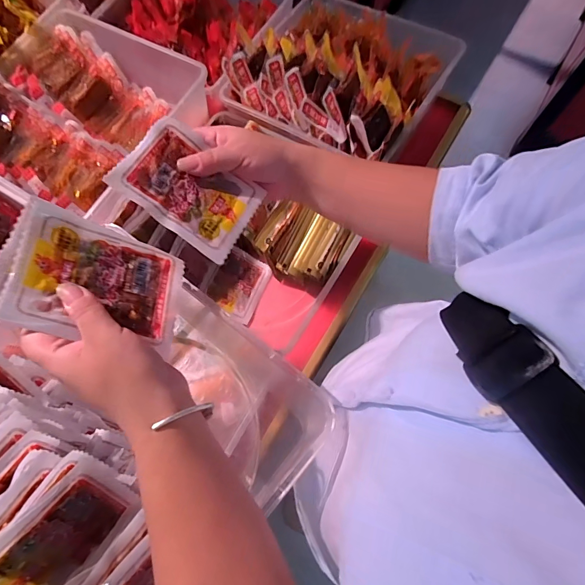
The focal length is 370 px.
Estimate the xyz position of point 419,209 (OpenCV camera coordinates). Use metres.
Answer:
(0.116, -0.076, 0.362)

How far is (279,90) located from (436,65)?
29.1 centimetres

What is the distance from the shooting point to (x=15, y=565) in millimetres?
258

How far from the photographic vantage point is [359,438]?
25.9 centimetres

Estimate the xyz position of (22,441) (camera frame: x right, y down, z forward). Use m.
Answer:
(-0.215, 0.119, 0.277)

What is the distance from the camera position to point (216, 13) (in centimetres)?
76.6

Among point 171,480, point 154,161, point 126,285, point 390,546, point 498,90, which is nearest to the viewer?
point 390,546

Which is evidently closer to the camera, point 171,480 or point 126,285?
point 171,480

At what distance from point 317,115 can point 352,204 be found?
23.2cm

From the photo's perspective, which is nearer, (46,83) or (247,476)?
(247,476)

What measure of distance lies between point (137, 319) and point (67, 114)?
489mm

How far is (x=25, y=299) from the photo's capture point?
22.6 centimetres

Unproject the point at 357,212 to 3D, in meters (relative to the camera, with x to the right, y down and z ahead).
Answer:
(0.060, -0.075, 0.369)

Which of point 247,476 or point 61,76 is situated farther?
point 61,76

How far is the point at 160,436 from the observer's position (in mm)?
213

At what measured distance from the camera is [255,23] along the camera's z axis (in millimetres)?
730

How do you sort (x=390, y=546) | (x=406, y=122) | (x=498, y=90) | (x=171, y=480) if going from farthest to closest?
(x=498, y=90) → (x=406, y=122) → (x=171, y=480) → (x=390, y=546)

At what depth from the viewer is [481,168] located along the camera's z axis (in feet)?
1.13

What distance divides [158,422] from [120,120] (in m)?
0.57

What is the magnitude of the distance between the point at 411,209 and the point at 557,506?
0.26m

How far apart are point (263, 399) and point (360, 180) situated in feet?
0.82

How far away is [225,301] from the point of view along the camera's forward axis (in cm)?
60.4

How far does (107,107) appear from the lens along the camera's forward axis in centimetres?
61.7
